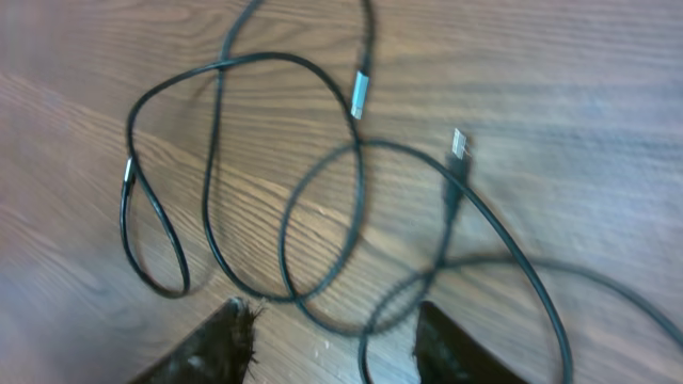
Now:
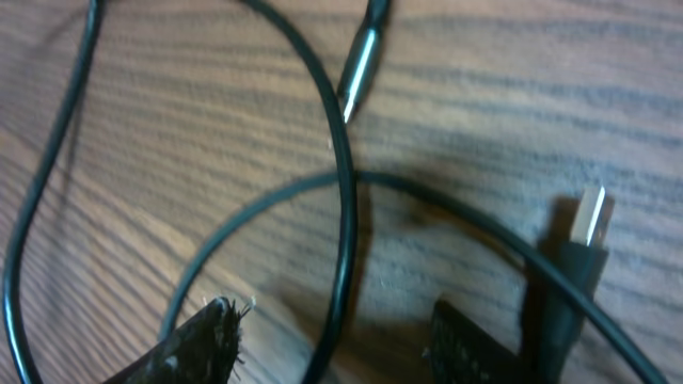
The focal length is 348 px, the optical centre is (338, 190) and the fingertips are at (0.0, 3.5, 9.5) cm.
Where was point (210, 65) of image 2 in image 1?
[285, 98]
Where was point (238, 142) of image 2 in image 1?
[305, 136]
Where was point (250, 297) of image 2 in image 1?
[320, 211]
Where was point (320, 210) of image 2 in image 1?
[348, 163]
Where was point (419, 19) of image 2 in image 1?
[387, 63]
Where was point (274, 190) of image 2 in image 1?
[325, 157]
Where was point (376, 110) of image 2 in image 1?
[370, 110]
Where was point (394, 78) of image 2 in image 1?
[378, 93]
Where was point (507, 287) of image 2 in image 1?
[435, 183]
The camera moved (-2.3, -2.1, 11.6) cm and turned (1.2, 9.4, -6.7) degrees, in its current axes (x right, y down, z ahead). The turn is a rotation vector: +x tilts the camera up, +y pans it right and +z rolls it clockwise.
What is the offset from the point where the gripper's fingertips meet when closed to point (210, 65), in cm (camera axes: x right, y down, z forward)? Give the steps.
Same point in image 1: (285, 98)
Lens distortion: small
Without the rotation = (285, 98) rotated by (-1.2, -9.4, 6.7) degrees = (236, 93)
Parallax in y = 93 - 65 = 28 px
Pixels from centre = 93 - 190 = -97 px
Depth = (focal length · move down - pixels from centre · move ahead) / parallax = (348 · (-2.1) - (-97) · 11.6) / 28 = (-730.8 - (-1125.2)) / 28 = 394.4 / 28 = 14.1 cm
Right of the camera = (x - centre x) · depth / focal length = (210 - 338) · 14.1 / 348 = -5.2 cm
Down from the camera = (y - centre y) · depth / focal length = (65 - 190) · 14.1 / 348 = -5.1 cm
Offset = (right, down, depth) - fingertips = (-5.2, -5.1, 14.1) - (0.0, 3.5, 9.5) = (-5.2, -8.6, 4.6) cm
Is that point where the fingertips would close? no
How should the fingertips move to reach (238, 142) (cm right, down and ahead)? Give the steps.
Same point in image 1: (305, 136)
Lens distortion: small
Without the rotation = (305, 136) rotated by (-1.2, -9.4, 6.7) degrees = (253, 135)
Parallax in x = 253 - 238 = 15 px
Pixels from centre = 253 - 338 = -85 px
Depth = (focal length · move right - pixels from centre · move ahead) / parallax = (348 · (-2.3) - (-85) · 11.6) / 15 = (-800.4 - (-986)) / 15 = 185.6 / 15 = 12.4 cm
Right of the camera = (x - centre x) · depth / focal length = (238 - 338) · 12.4 / 348 = -3.6 cm
Down from the camera = (y - centre y) · depth / focal length = (142 - 190) · 12.4 / 348 = -1.7 cm
Offset = (right, down, depth) - fingertips = (-3.6, -1.7, 12.4) - (0.0, 3.5, 9.5) = (-3.6, -5.2, 2.9) cm
Is that point where the fingertips would close? no
